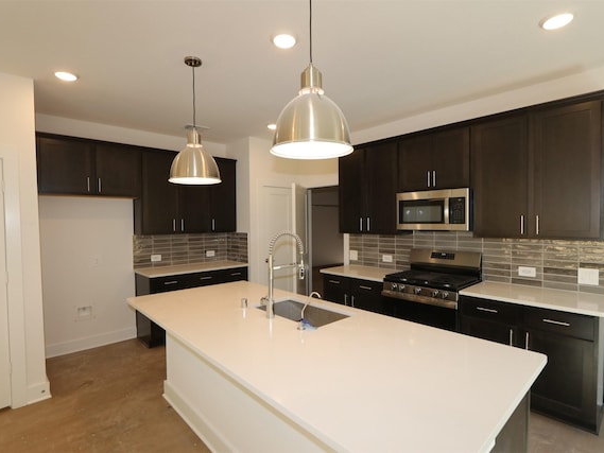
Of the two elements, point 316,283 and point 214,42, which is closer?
point 214,42

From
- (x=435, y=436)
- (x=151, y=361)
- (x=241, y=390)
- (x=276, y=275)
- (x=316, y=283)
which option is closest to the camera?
(x=435, y=436)

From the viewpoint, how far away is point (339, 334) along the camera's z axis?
1.74m

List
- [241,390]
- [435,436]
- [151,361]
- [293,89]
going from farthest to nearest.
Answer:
[151,361] → [293,89] → [241,390] → [435,436]

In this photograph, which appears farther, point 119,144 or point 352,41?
point 119,144

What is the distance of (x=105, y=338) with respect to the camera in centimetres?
405

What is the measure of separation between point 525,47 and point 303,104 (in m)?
1.87

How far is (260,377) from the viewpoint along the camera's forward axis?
1293 mm

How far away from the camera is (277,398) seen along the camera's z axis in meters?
1.14

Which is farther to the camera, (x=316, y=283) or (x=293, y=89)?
(x=316, y=283)

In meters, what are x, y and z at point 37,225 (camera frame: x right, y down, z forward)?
(-2.20, -0.01, 2.75)

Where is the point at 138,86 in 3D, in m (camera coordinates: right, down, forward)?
(-1.39, -1.20, 2.79)

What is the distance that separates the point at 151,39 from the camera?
2074 millimetres

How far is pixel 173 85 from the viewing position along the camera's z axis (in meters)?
2.76

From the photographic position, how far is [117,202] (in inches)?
162

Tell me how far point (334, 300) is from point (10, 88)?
3549 millimetres

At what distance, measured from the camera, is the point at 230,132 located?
14.0ft

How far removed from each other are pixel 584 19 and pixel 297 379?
2500 mm

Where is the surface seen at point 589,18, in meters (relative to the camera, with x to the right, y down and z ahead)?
(1.65, -1.20, 1.82)

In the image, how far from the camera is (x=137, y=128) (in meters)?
4.12

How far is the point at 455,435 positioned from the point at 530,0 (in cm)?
207

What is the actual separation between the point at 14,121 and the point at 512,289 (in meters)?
4.32

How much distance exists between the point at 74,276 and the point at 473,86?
465 cm
